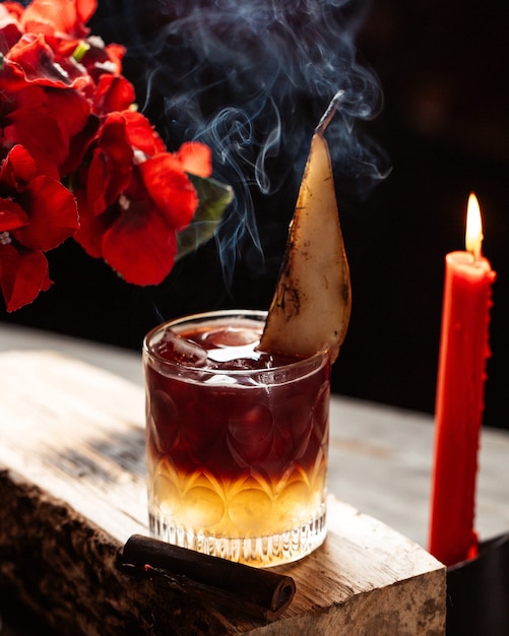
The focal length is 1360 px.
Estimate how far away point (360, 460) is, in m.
0.863
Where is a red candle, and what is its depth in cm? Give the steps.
Position in the image: (459, 395)
Opposite edges: (450, 563), (471, 194)
Span in the image = √((471 − 450)² + (563 − 194)²) = 370 px
Real span ≈ 17.6 cm
Depth = focal length × real span ÷ span in the image = 1360 × 17.6 ÷ 370 = 64.7 cm
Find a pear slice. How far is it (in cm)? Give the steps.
Position in the image: (313, 265)
Opposite edges: (303, 355), (337, 94)
Span in the image = √((337 − 303)² + (355 − 94)²) = 263 px
Real span ≈ 11.6 cm
Depth = focal length × real span ÷ span in the image = 1360 × 11.6 ÷ 263 = 60.0 cm
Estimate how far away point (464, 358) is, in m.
0.639
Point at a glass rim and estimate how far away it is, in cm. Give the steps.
Position in the image: (224, 372)
Opposite edges: (146, 335), (327, 356)
Span in the image = √((327 − 146)² + (356 − 335)²) = 182 px
Real span ≈ 8.1 cm
Depth = focal length × real span ÷ span in the image = 1360 × 8.1 ÷ 182 = 60.5 cm
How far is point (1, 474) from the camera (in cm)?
70.5
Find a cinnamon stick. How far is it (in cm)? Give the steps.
Position in the image: (209, 577)
Opposite edges: (124, 551), (291, 601)
Span in the image = √((291 − 124)² + (601 − 551)²) = 174 px
Real span ≈ 7.3 cm
Depth = focal length × real span ÷ span in the image = 1360 × 7.3 ÷ 174 = 57.1 cm
